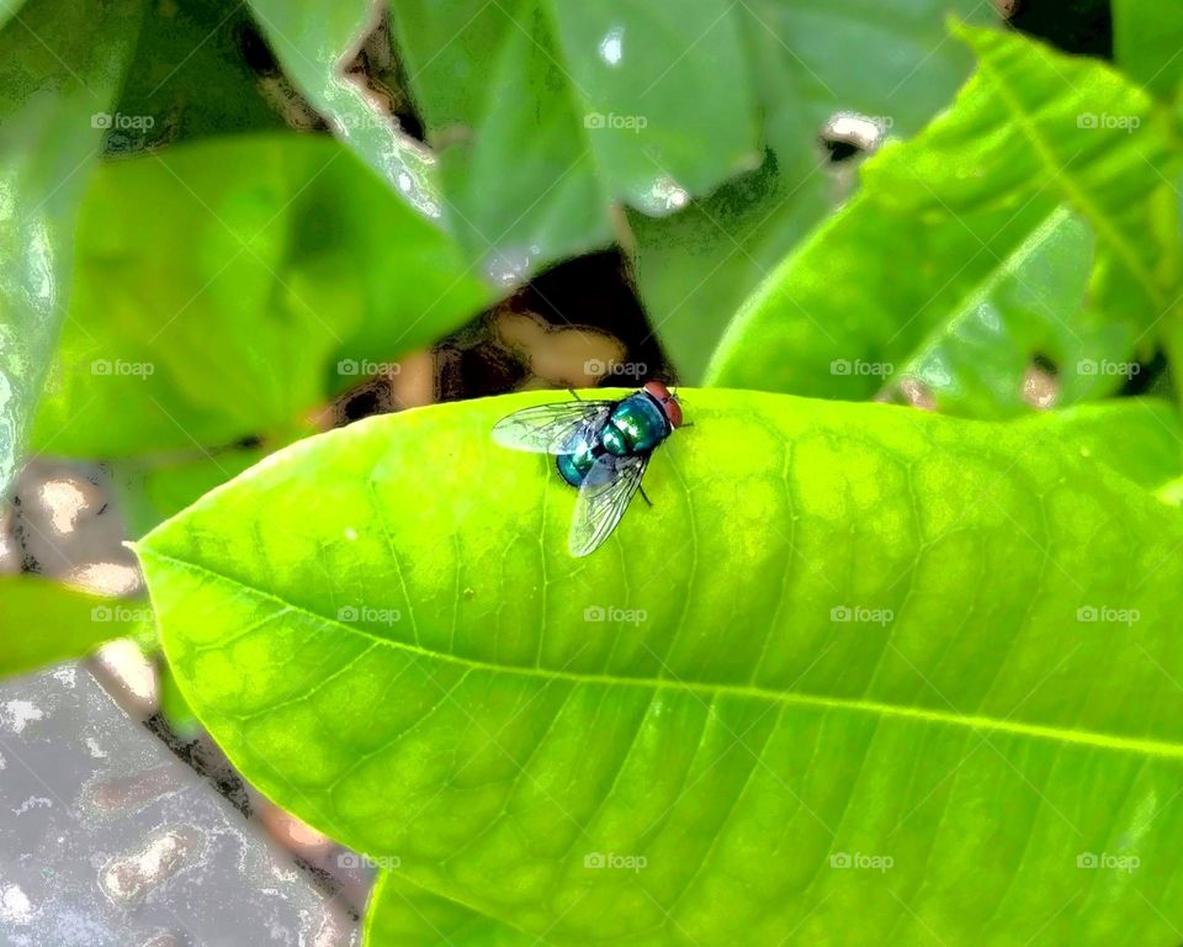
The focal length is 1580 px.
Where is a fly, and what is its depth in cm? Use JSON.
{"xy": [597, 450], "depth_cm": 10.9}
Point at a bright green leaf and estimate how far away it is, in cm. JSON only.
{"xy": [238, 294], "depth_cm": 14.3}
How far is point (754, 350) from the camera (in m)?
0.113
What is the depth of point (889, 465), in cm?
9.9
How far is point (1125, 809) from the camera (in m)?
0.106
